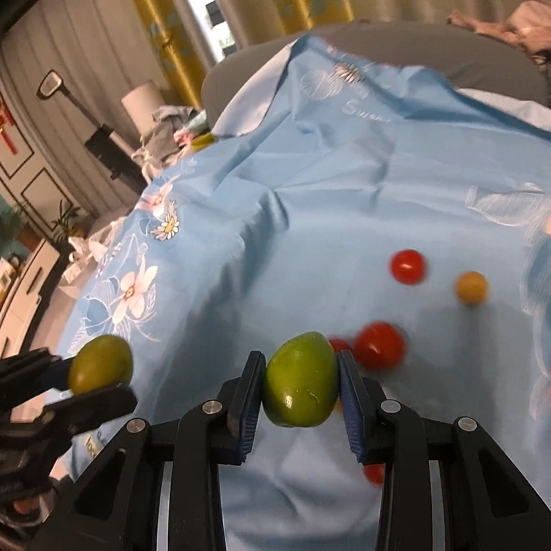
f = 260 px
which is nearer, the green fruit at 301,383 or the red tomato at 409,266 The green fruit is closer.
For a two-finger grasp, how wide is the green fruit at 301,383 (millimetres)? Just about 31 millimetres.
